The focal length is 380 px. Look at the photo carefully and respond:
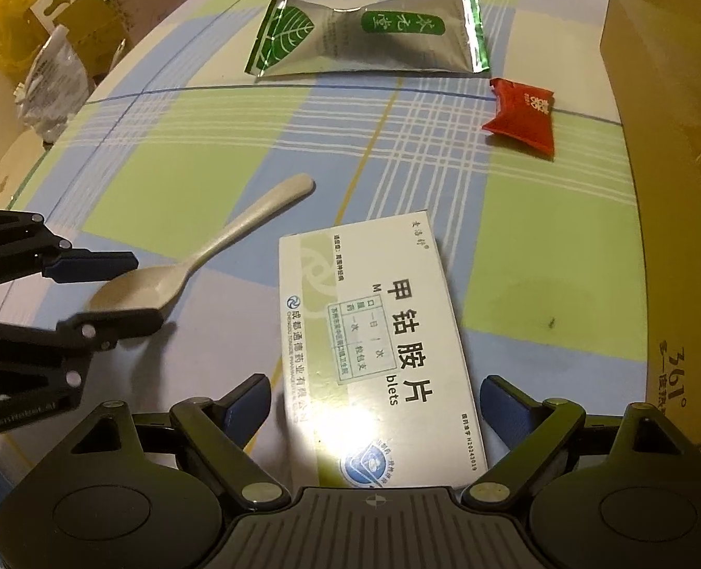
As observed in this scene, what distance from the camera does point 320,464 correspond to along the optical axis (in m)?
0.119

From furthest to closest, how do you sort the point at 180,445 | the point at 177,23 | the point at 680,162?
the point at 177,23 > the point at 680,162 > the point at 180,445

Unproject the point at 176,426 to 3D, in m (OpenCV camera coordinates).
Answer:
(-0.042, 0.033, 0.082)

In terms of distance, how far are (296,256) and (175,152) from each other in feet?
0.617

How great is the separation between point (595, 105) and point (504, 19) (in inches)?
5.55

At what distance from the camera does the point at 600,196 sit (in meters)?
0.186

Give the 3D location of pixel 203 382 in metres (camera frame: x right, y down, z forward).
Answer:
(-0.073, 0.048, 0.181)

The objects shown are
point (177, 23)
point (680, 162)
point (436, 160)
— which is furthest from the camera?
point (177, 23)

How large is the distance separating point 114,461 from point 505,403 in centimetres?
10.3

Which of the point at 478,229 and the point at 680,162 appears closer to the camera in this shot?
the point at 680,162

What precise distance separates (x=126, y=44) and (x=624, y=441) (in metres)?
1.278

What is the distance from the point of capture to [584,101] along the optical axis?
0.725 feet

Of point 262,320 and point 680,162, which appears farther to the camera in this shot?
point 262,320

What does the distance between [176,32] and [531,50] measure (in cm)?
43.4

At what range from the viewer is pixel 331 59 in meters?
0.263

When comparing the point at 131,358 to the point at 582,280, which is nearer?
the point at 582,280

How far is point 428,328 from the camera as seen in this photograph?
0.448 feet

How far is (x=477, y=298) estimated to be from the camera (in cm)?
17.4

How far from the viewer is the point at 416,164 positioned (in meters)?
0.219

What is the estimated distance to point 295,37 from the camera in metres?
0.261

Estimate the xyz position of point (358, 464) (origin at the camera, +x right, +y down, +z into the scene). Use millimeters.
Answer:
(2, 59, 117)

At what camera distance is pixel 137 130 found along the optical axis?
12.08 inches

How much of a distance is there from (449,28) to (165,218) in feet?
0.801
